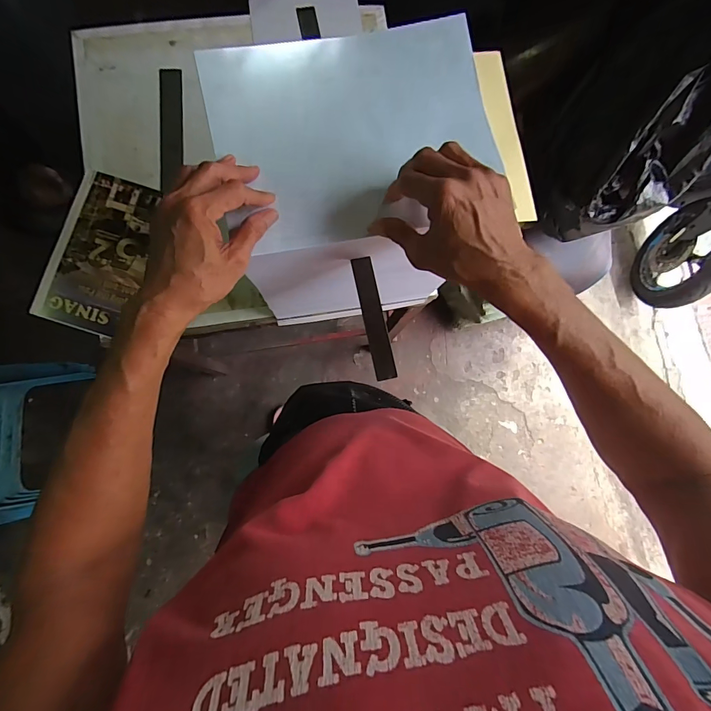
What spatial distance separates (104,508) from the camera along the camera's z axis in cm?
29.7

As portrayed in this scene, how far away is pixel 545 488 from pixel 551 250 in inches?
35.80

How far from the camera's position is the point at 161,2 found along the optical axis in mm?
1695

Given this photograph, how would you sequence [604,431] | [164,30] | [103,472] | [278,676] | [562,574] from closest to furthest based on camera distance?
[278,676]
[562,574]
[103,472]
[604,431]
[164,30]

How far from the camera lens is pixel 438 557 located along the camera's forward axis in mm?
215

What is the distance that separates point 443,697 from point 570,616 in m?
0.067

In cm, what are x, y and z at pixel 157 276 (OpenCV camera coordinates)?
(-16.1, -6.4, 31.5)

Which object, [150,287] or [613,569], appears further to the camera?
[150,287]

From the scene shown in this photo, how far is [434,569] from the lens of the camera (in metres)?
0.207

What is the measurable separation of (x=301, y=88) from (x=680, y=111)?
85.7 centimetres

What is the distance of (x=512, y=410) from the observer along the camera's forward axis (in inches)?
61.05

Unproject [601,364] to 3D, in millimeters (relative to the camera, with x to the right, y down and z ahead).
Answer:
(200, 7, 315)

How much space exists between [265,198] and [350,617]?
328 mm

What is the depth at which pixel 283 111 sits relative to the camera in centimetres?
38.9

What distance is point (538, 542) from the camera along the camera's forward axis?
216 millimetres

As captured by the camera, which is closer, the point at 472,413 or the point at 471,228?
the point at 471,228

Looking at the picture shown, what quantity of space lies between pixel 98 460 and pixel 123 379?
0.064 meters

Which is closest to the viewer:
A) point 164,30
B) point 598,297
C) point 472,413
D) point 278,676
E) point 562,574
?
point 278,676

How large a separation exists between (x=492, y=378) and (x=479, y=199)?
4.411ft

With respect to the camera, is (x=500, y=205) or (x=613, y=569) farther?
(x=500, y=205)

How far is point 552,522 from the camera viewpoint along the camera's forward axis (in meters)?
0.239

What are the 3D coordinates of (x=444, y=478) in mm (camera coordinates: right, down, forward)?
(69, 95, 302)

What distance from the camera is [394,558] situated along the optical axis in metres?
0.219
